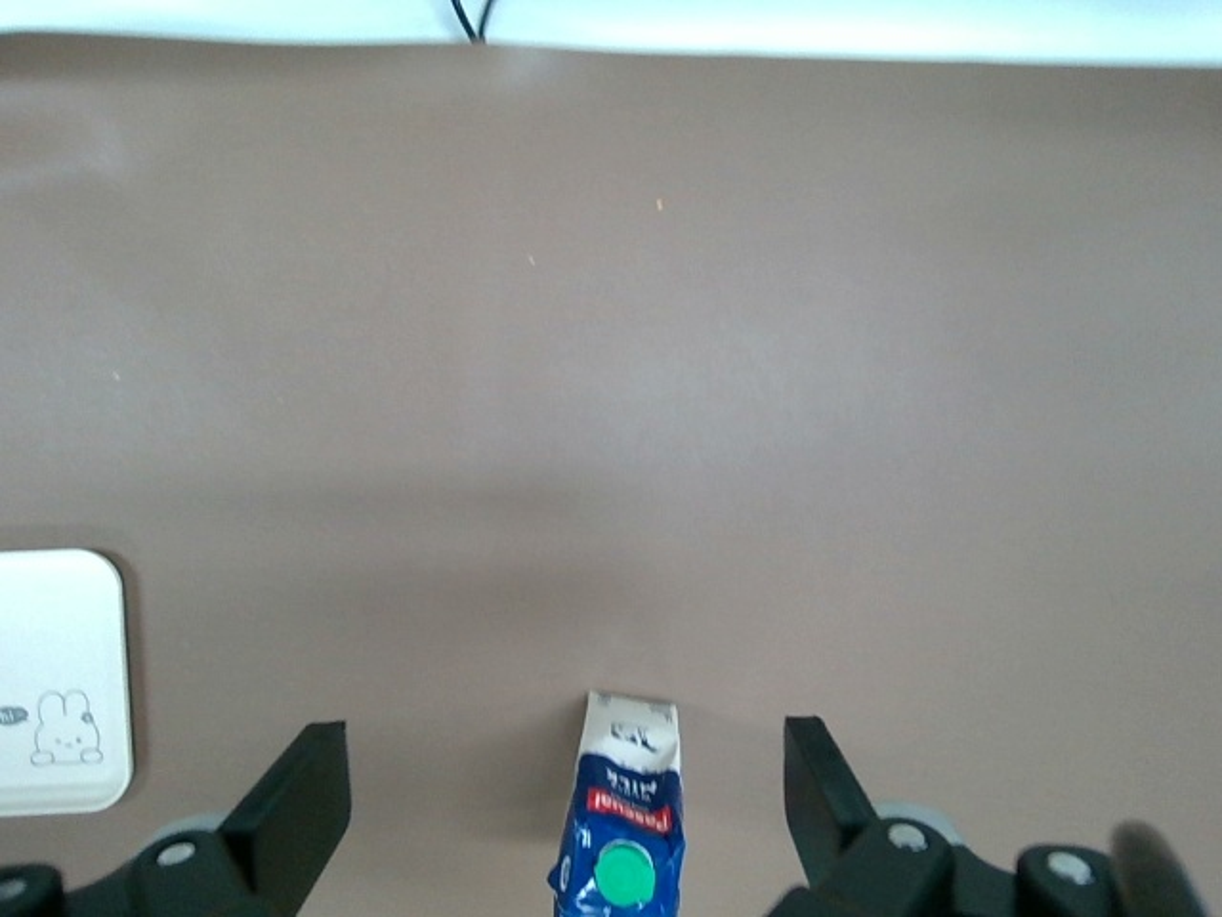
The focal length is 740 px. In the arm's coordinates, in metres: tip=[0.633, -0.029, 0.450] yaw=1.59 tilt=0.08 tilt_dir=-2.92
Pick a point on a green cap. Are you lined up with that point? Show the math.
Green cap: at (625, 877)
Where the gripper would land: (607, 514)
Gap right in the image ≈ 0.011 m
Gap up in the image ≈ -0.192 m
Image right, in the arm's axes = (cos(yaw), sin(yaw)) = (cos(1.59), sin(1.59)) = (-0.019, 1.000)
Image up, in the arm's axes = (-sin(yaw), cos(yaw)) = (-1.000, -0.019)
Move = gap right × image right + gap up × image up = 0.011 × (-0.019, 1.000) + (-0.192) × (-1.000, -0.019) = (0.192, 0.015) m
New position = tip + move = (0.633, -0.029) + (0.192, 0.015) = (0.825, -0.014) m
Distance to move = √(0.192² + 0.015²) = 0.193 m
Lined up (within 0.02 m)? 0.193 ≥ 0.02, so no
